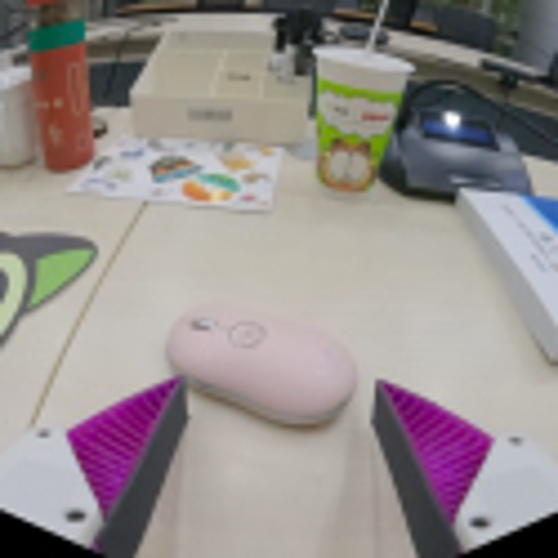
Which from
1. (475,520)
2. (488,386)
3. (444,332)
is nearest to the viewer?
(475,520)

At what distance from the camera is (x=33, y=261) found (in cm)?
26.6

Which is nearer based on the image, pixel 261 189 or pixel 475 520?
pixel 475 520

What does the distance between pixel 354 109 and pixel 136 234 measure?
20.8 centimetres

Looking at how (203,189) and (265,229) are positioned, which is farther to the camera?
(203,189)

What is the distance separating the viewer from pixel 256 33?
17.95 inches

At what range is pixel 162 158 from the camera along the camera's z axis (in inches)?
15.96

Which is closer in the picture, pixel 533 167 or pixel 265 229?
pixel 265 229

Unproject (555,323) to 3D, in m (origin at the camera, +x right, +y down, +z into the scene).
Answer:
(0.194, 0.037, 0.223)

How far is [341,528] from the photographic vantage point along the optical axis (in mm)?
155

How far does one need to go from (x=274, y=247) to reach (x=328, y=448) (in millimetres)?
166

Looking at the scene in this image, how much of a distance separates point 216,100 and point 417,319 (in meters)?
0.326

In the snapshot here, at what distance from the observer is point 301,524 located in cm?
15.6

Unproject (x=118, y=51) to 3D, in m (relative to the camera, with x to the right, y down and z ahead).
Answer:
(-0.656, -0.898, 1.279)

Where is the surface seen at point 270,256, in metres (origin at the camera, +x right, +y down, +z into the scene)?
(-0.007, -0.017, 0.297)

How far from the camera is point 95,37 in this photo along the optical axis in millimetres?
1239

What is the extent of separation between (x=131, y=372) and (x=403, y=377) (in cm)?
16.0

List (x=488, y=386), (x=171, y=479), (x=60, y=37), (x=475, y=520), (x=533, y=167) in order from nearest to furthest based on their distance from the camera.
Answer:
(x=475, y=520) < (x=171, y=479) < (x=488, y=386) < (x=60, y=37) < (x=533, y=167)

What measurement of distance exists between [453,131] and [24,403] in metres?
0.485

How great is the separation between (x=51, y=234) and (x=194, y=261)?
0.133 metres

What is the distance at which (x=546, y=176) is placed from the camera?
0.488 m

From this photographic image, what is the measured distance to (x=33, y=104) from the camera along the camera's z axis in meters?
0.332

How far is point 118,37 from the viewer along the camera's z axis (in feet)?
4.067
